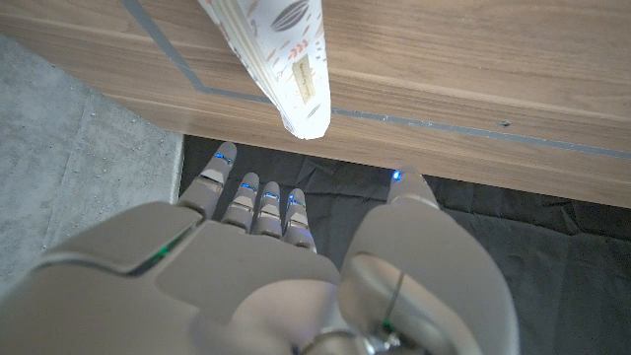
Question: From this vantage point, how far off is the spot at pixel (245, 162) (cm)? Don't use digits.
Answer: Sixty-six centimetres

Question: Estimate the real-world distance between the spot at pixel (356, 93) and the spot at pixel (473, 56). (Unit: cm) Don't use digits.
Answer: Twelve centimetres

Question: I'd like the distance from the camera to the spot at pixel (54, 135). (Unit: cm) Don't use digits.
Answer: Thirty-five centimetres

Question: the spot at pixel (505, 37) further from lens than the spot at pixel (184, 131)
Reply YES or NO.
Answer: NO

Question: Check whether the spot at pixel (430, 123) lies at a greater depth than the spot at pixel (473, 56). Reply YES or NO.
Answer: YES

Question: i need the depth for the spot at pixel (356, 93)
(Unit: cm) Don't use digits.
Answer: Twenty-seven centimetres

